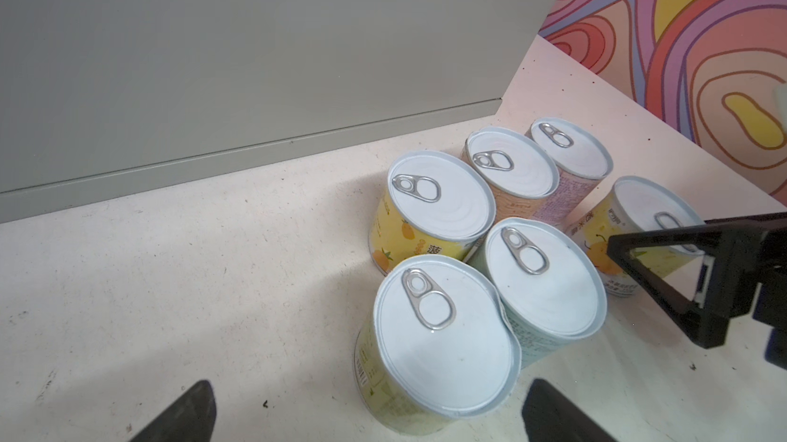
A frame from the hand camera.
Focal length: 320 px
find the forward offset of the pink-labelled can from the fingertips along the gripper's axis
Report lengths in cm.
about 20.9 centimeters

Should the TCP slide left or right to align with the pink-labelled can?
right

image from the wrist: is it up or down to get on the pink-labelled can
up

